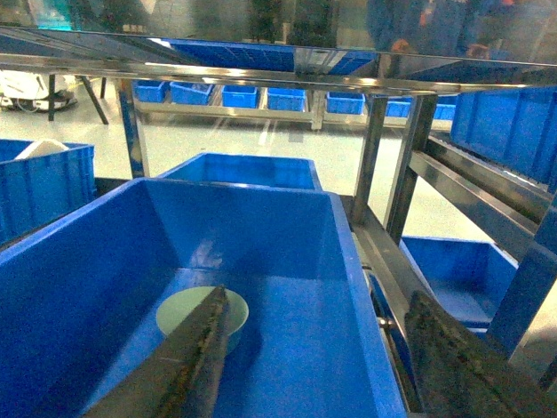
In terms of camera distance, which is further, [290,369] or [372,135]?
[372,135]

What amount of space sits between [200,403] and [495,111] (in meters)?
0.95

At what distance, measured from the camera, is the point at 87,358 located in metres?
0.44

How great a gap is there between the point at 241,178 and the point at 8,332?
0.74 meters

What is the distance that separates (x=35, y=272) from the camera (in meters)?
0.37

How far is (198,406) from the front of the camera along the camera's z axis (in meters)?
0.07

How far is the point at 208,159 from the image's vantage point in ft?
3.33

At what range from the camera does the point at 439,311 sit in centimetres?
8.5

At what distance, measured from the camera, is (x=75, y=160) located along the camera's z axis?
0.96 meters

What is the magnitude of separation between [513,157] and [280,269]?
54.8cm

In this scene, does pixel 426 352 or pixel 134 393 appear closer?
pixel 134 393

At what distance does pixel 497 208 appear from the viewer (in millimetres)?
535

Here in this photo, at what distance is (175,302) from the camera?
0.49 meters

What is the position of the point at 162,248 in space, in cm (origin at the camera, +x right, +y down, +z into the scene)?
(-21.3, 7.3, 65.2)

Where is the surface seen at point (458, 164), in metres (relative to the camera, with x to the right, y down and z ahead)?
(0.385, -0.096, 0.754)

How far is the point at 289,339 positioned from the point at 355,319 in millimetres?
232

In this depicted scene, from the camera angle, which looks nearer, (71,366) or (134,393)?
(134,393)

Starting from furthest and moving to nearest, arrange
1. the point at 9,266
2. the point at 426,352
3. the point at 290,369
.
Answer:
the point at 290,369 → the point at 9,266 → the point at 426,352

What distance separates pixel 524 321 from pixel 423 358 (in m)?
0.33

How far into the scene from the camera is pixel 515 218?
504 mm

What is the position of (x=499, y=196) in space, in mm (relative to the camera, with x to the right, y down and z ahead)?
(371, -20, 588)

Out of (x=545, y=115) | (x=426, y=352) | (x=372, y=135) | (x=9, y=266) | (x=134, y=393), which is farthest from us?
(x=372, y=135)

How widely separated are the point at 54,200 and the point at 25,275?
2.027 feet
